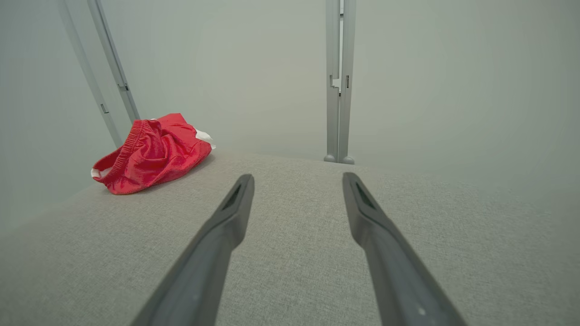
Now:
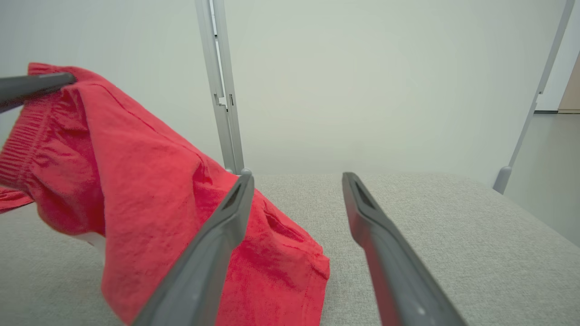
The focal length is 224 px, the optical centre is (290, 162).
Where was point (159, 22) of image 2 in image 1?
out of view
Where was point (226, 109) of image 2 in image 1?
[339, 93]
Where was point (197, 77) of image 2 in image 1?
[315, 57]
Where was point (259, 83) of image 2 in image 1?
[383, 63]
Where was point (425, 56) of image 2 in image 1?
out of view
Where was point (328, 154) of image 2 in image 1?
[456, 153]
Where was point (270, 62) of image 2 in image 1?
[401, 38]
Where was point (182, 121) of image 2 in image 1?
[293, 103]
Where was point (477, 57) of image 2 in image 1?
out of view
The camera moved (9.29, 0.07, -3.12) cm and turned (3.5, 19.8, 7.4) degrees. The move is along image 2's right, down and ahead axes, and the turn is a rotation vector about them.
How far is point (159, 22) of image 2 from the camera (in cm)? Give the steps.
Same point in image 1: out of view, so can't triangulate
Estimated depth ~ 63.3 cm
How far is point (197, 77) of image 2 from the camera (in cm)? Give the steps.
Same point in image 1: (315, 57)
Lens distortion: small
Without the rotation = (315, 57) rotated by (-3.5, -19.8, -7.4) degrees = (224, 73)
Parallax in x = 224 - 197 = 27 px
Pixels from centre = 224 - 290 = -66 px
Depth = (focal length * move right - pixels from centre * move ahead) / parallax = (224 * 9.29 - (-66) * (-3.12)) / 27 = (2080.96 - 205.92) / 27 = 1875.04 / 27 = 69.4 cm
